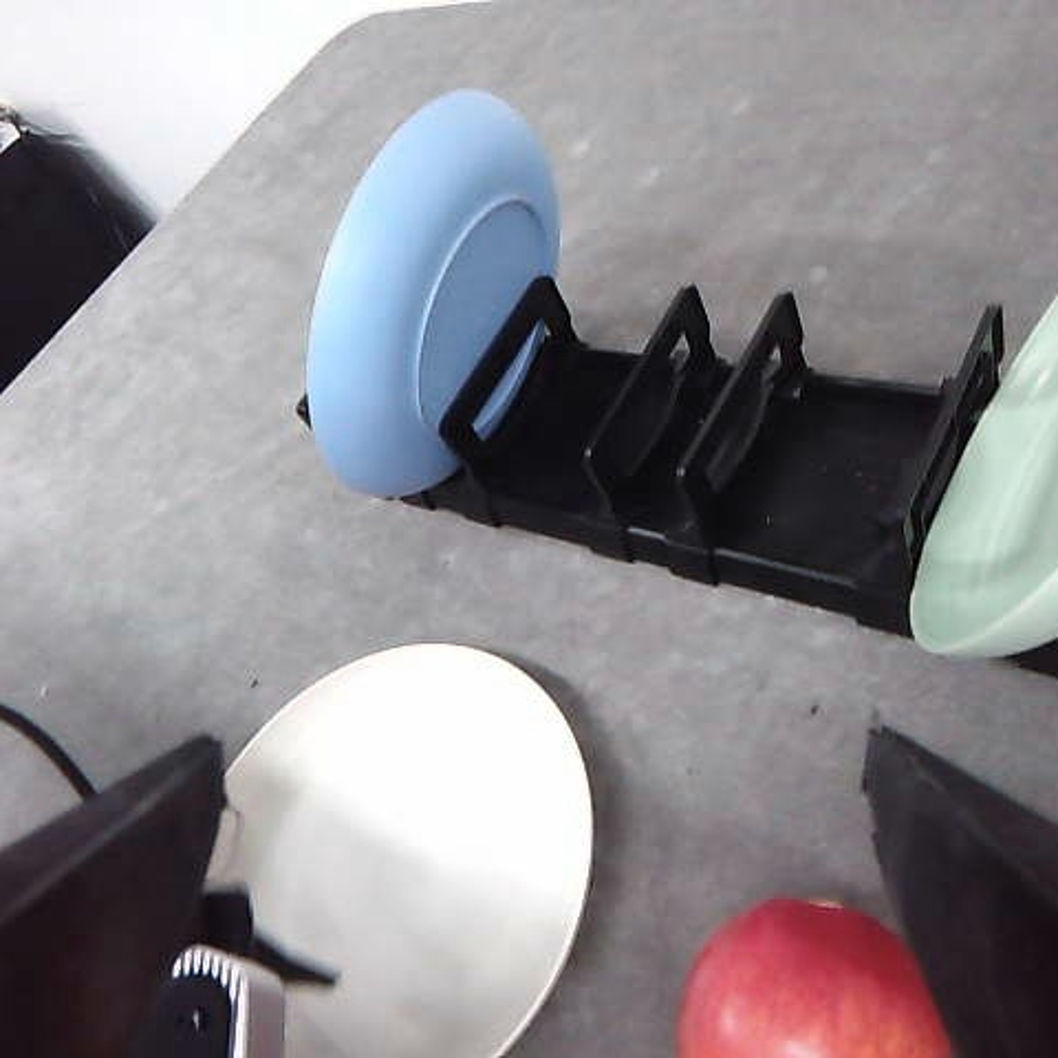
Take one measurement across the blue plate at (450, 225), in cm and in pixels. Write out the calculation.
Physical size ≈ 18.3 cm
Opposite edges: (334, 471), (515, 110)
Size in pixels = √((515 - 334)² + (471 - 110)²) = 404 px
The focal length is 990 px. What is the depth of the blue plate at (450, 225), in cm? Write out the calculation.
Depth = focal length · physical size / size in pixels = 990 · 18.3 / 404 = 44.8 cm
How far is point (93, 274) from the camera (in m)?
1.71
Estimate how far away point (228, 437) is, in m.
0.68
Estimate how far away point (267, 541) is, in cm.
60.2
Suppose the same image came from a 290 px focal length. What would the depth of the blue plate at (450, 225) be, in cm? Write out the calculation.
Depth = focal length · physical size / size in pixels = 290 · 18.3 / 404 = 13.1 cm
